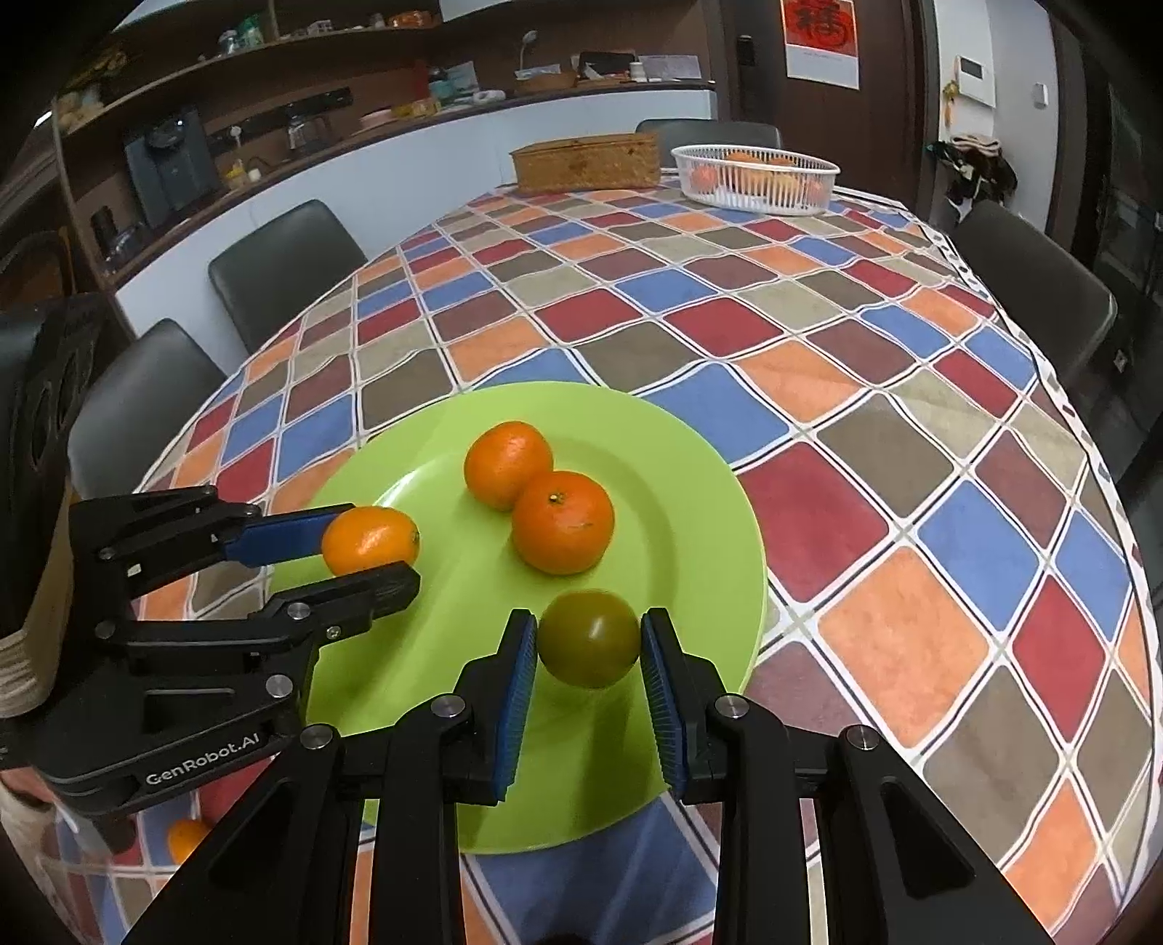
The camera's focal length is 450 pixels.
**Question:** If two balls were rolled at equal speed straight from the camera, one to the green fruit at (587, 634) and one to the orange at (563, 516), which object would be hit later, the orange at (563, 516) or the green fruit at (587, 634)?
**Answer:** The orange

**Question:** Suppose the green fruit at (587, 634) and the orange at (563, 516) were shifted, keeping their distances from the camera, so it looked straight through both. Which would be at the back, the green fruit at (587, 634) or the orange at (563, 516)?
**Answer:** The orange

